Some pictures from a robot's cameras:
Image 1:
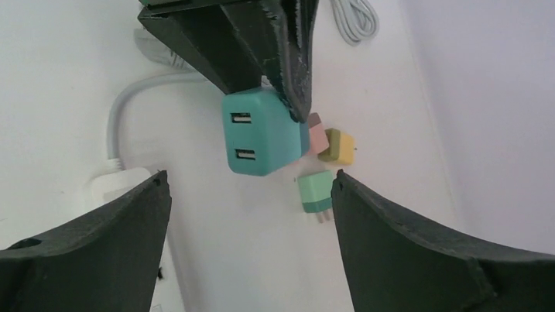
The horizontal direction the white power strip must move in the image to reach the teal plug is right.
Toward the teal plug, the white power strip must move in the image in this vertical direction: up.
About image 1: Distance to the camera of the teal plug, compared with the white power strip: closer.
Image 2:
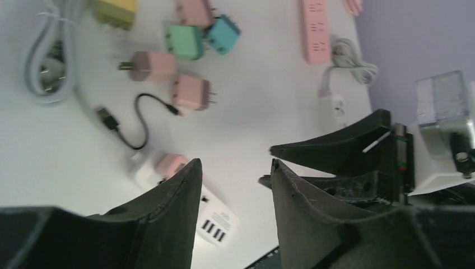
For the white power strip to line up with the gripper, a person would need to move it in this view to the right.
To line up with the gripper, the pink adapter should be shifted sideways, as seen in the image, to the right.
